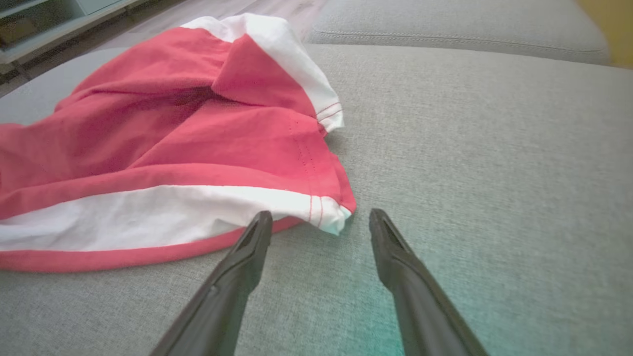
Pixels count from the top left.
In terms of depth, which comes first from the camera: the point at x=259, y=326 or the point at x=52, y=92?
the point at x=259, y=326
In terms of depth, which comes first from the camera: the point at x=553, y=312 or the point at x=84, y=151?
the point at x=553, y=312
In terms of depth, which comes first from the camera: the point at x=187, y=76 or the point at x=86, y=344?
the point at x=86, y=344
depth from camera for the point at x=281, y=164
15.2 cm
